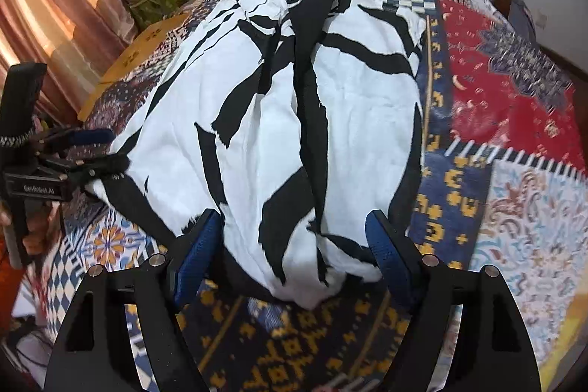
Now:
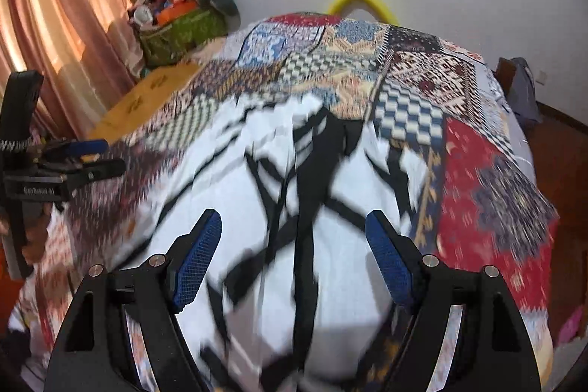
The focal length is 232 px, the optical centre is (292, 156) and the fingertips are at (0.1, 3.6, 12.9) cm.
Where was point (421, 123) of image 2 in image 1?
[414, 1]
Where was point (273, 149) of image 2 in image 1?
[266, 8]
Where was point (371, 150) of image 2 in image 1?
[365, 1]
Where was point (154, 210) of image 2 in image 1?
[145, 105]
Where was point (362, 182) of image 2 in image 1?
[360, 25]
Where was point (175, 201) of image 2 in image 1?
[167, 86]
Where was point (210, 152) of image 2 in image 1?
[203, 35]
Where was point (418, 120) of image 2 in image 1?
out of view
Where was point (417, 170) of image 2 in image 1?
[416, 22]
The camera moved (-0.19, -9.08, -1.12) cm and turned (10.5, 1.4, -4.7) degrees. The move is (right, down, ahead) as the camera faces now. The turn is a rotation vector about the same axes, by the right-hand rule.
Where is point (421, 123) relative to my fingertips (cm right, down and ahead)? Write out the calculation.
Match in image 1: (414, 1)
Lens distortion: too large to triangulate
Depth by eye ~ 23.8 cm
Right of the camera ~ 15.1 cm
Down from the camera ~ -3.8 cm
Offset = (right, down, depth) - fingertips = (15.1, -3.8, 23.8) - (0.1, 3.6, 12.9) = (15.0, -7.4, 10.9) cm
Between the fingers? no
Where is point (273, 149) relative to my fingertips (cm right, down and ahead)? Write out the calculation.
Match in image 1: (266, 8)
Lens distortion: too large to triangulate
Depth by eye ~ 20.6 cm
Right of the camera = (x - centre x) * depth / focal length = (273 - 292) * 20.6 / 232 = -1.7 cm
Down from the camera = (y - centre y) * depth / focal length = (149 - 156) * 20.6 / 232 = -0.6 cm
Offset = (right, down, depth) - fingertips = (-1.7, -0.6, 20.6) - (0.1, 3.6, 12.9) = (-1.8, -4.2, 7.7) cm
Between the fingers? no
